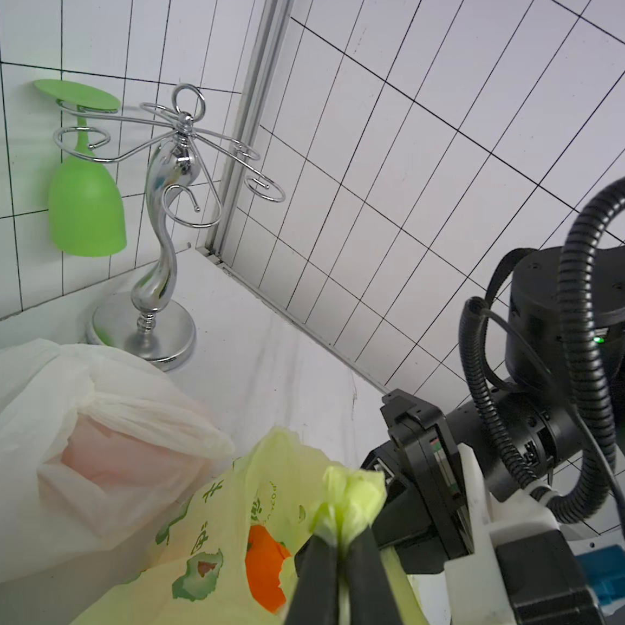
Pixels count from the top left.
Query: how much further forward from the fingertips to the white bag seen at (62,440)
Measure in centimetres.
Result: 18.9 cm more.
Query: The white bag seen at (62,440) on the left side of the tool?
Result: Yes.
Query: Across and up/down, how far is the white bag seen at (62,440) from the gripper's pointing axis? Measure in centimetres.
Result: Move 25.0 cm to the left and 15.1 cm down.
